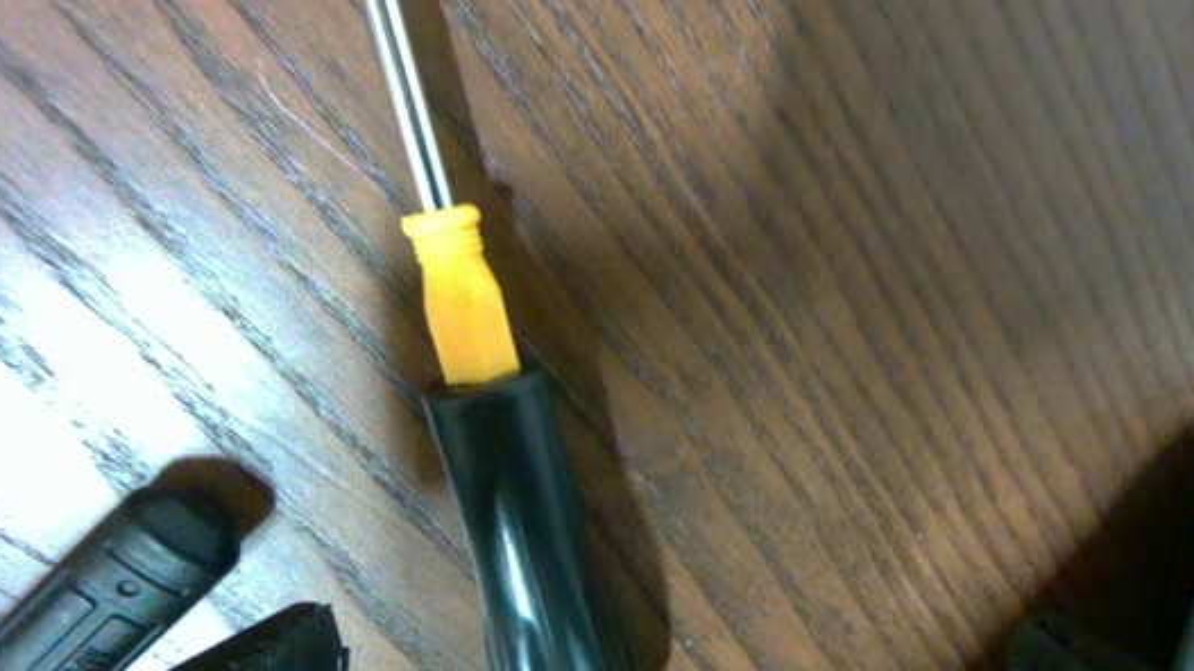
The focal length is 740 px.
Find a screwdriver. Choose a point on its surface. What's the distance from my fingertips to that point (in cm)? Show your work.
Where the fingertips would meet: pixel (674, 652), depth ≈ 9.5 cm
Screwdriver: pixel (563, 653), depth ≈ 11.1 cm
Forward = object depth − fingertip depth = 11.1 − 9.5 = 1.6 cm
Right of the fingertips ≈ -1.7 cm
Down from the fingertips ≈ 0.6 cm
Distance = √(forward² + right² + down²) = √(1.6² + (-1.7)² + 0.6²) = 2.4 cm
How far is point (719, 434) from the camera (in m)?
0.129
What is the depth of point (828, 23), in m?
0.114
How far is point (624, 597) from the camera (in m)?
0.134
